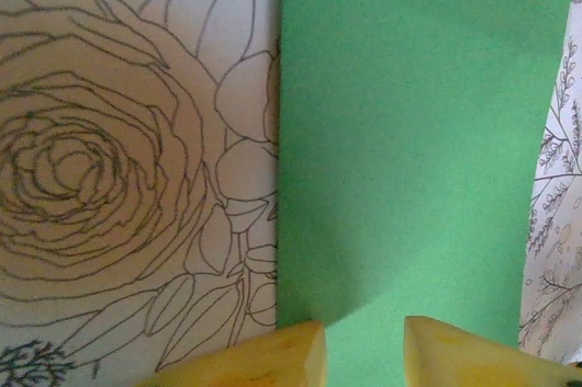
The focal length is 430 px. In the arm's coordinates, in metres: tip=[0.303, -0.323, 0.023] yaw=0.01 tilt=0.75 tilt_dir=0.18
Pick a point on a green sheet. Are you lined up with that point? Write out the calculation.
Green sheet: pixel (423, 25)
Going straight down, the gripper lands at: (351, 330)
Gap right in the image: about 0.019 m
Gap up in the image: about 0.065 m
Image right, in the arm's axes = (cos(yaw), sin(yaw)) = (cos(0.01), sin(0.01)) = (1.000, 0.010)
Image up, in the arm's axes = (-sin(yaw), cos(yaw)) = (-0.010, 1.000)
Move = gap right * image right + gap up * image up = 0.019 * (1.000, 0.010) + 0.065 * (-0.010, 1.000) = (0.018, 0.065) m
Goal = tip + move = (0.303, -0.323) + (0.018, 0.065) = (0.321, -0.258) m
Distance to move = sqrt(0.018^2 + 0.065^2) = 0.067 m
Lined up (within 0.02 m)? 0.067 >= 0.02, so no
